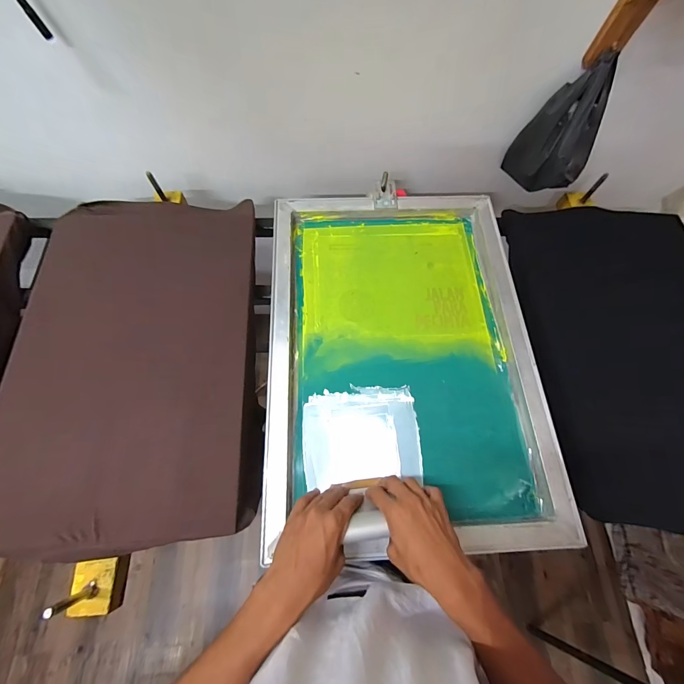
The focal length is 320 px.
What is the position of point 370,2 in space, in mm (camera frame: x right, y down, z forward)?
(50, -585, 557)

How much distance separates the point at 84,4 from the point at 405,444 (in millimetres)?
901

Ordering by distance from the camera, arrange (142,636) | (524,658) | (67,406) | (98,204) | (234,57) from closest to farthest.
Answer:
(524,658), (67,406), (234,57), (98,204), (142,636)

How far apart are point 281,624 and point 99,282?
1.989ft

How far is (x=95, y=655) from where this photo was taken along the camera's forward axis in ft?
3.525

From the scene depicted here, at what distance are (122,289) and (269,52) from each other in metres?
0.524

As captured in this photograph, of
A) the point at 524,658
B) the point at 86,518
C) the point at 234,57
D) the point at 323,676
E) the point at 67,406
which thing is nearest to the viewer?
the point at 323,676

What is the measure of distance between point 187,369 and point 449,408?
1.547 ft

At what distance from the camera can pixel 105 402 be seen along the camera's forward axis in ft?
1.814

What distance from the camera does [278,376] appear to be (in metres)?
0.546

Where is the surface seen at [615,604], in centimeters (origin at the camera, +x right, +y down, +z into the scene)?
(100.3, 96.4, 118.5)

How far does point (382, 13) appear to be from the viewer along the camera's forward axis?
56.5 cm

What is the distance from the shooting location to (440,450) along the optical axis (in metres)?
0.539

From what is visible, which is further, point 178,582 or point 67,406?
point 178,582

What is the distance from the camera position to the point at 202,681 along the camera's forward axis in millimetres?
289

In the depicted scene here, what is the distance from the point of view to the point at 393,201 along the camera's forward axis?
0.701 metres

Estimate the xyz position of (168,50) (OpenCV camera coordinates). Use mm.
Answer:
(-330, -552, 612)

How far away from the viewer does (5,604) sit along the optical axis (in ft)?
3.667

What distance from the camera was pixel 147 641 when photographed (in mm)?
1105

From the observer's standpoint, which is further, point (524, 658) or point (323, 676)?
point (524, 658)

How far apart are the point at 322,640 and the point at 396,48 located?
0.896m

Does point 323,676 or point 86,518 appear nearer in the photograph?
point 323,676

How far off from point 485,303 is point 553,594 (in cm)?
123.3
